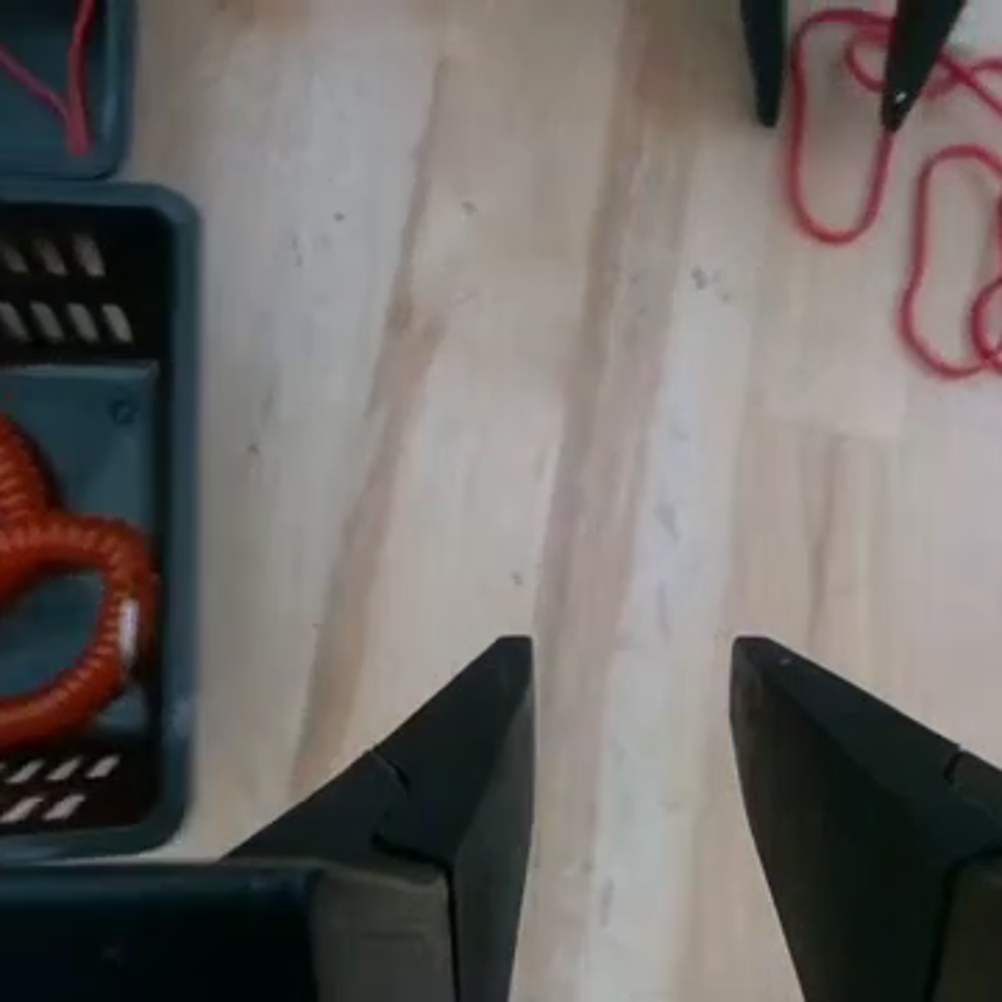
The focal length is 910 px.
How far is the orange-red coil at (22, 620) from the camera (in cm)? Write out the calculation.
Physical size ≈ 4.4 cm
Opposite edges: (19, 743), (25, 521)
Size in pixels = sqrt((25 - 19)^2 + (743 - 521)^2) = 222 px
Depth = focal length * physical size / size in pixels = 910 * 4.4 / 222 = 18.0 cm
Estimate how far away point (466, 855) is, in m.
0.06
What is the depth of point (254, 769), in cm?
19.5
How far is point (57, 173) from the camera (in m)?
0.15
